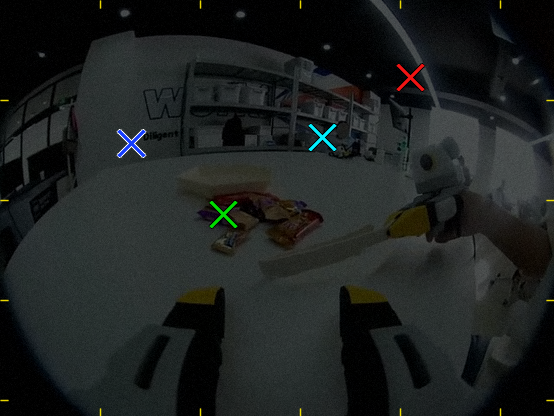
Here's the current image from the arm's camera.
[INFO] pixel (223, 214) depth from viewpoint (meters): 0.2
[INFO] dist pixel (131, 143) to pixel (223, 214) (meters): 2.6
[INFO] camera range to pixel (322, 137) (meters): 3.1
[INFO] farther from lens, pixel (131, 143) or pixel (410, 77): pixel (410, 77)
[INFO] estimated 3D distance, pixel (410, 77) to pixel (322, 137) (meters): 2.9
